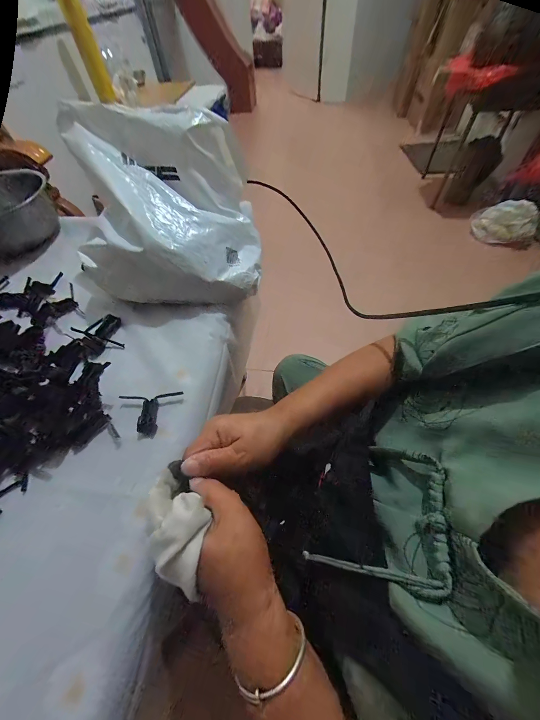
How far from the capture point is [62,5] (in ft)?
3.883

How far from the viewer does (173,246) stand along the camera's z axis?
0.395m

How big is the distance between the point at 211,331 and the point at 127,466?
0.218 m

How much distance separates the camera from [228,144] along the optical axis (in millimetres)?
457

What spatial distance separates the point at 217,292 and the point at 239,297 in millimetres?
39

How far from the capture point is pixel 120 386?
36.9 centimetres

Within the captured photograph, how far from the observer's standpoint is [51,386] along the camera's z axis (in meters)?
0.358

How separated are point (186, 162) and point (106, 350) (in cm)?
32.3

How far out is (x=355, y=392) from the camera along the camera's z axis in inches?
11.83

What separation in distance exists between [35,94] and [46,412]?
1910 mm

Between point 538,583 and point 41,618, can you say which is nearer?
point 538,583

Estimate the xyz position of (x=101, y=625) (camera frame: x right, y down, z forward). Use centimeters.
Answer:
(-15.8, 25.0, 24.9)

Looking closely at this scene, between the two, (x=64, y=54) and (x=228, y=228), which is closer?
(x=228, y=228)

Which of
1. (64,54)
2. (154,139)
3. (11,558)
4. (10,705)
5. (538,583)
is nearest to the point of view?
(538,583)

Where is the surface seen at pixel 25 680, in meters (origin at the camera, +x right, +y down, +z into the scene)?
(-0.209, 0.273, 0.225)

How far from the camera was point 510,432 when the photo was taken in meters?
0.169

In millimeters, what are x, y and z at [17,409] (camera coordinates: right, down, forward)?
(-324, 64, 340)

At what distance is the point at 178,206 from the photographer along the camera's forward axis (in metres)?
0.416

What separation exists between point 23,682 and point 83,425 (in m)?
0.225

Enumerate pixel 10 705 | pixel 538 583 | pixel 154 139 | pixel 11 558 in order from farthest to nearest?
pixel 154 139 > pixel 11 558 > pixel 10 705 > pixel 538 583

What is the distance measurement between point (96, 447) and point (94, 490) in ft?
0.169

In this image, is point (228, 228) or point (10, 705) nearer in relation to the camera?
point (10, 705)

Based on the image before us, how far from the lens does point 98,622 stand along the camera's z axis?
0.250 metres
